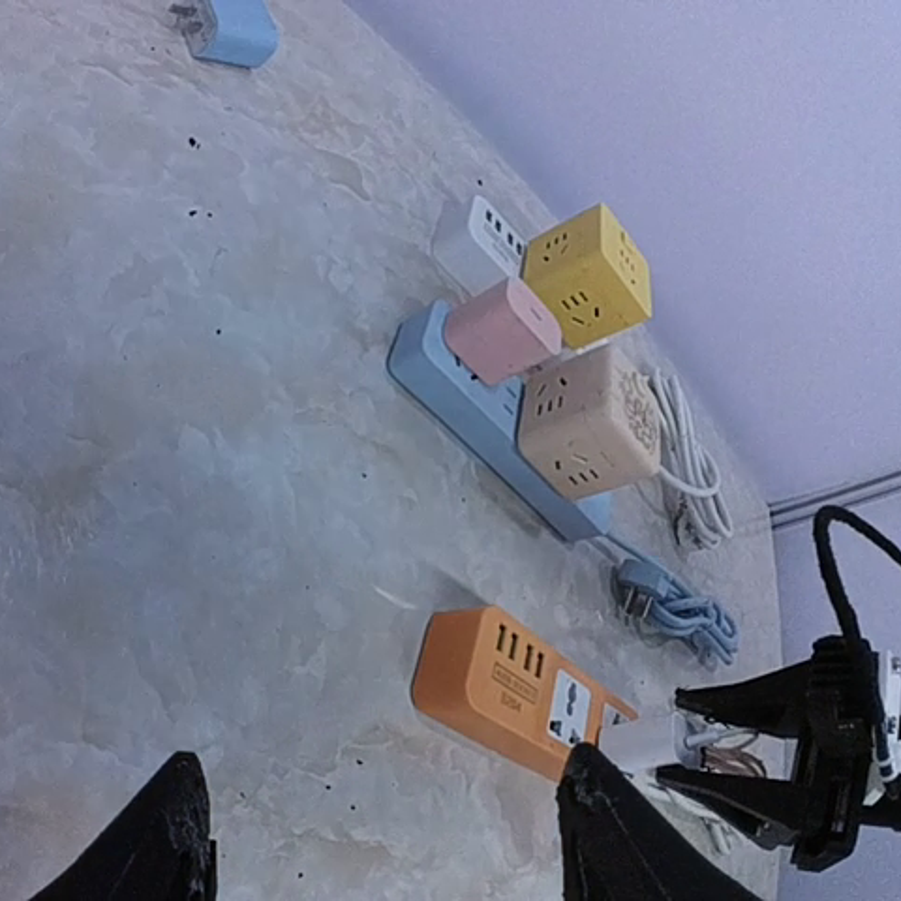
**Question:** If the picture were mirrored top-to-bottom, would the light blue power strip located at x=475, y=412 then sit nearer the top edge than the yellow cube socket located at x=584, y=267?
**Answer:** yes

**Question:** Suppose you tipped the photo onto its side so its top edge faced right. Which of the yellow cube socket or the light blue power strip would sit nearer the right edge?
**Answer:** the yellow cube socket

